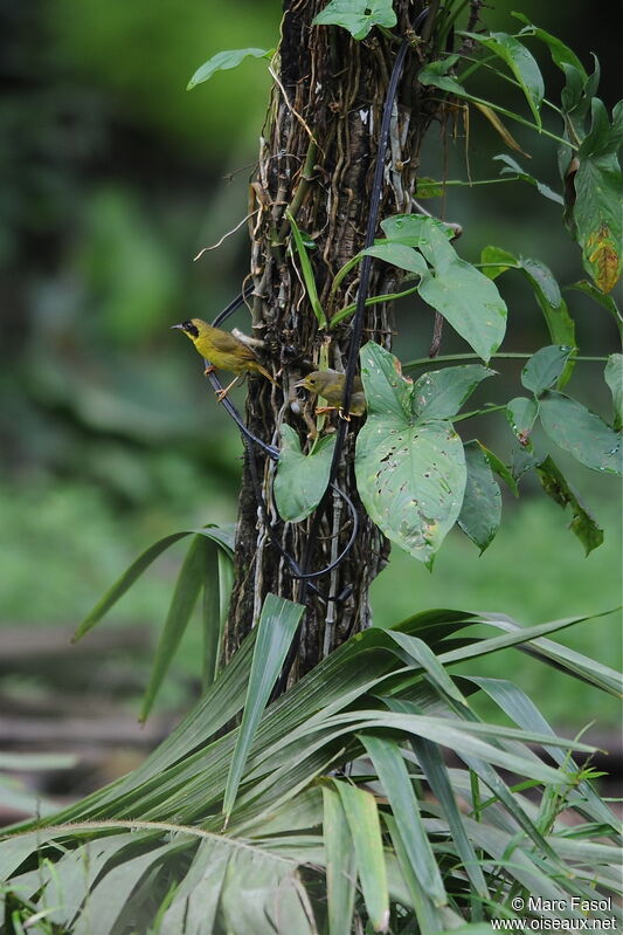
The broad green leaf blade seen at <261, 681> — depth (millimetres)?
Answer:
About 1662 millimetres
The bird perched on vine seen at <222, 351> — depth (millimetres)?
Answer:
About 1870 millimetres
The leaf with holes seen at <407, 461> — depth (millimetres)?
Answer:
About 1622 millimetres
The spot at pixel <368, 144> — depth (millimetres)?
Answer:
About 1795 millimetres
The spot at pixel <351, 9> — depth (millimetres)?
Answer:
About 1681 millimetres
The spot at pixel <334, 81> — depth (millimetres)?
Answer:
About 1791 millimetres
